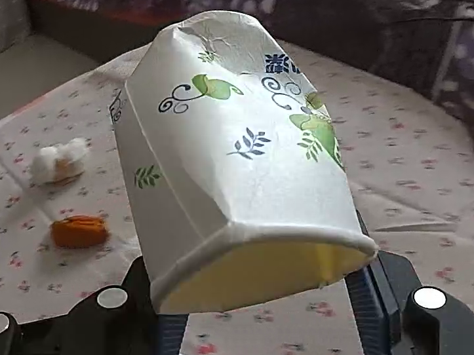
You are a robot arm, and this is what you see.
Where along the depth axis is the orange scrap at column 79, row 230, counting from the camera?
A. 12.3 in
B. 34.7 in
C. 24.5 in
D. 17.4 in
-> A. 12.3 in
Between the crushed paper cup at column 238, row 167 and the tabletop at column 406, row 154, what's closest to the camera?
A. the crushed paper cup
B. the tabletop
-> A. the crushed paper cup
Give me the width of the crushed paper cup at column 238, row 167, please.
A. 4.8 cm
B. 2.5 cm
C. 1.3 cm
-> A. 4.8 cm
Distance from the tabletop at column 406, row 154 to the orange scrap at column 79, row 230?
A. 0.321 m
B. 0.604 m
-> A. 0.321 m
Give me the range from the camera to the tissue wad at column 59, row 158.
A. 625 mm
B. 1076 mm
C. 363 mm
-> C. 363 mm
